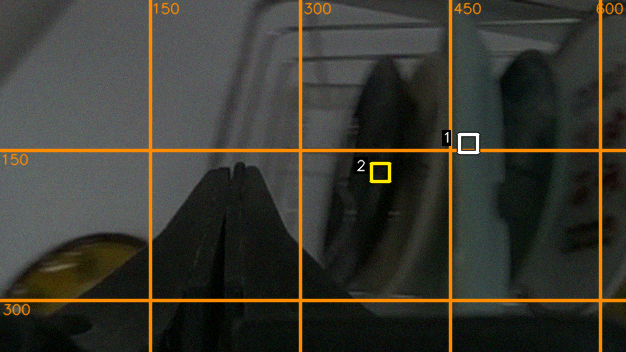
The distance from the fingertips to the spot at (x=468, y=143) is 22 cm.
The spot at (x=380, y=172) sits 24 cm from the gripper's fingertips.
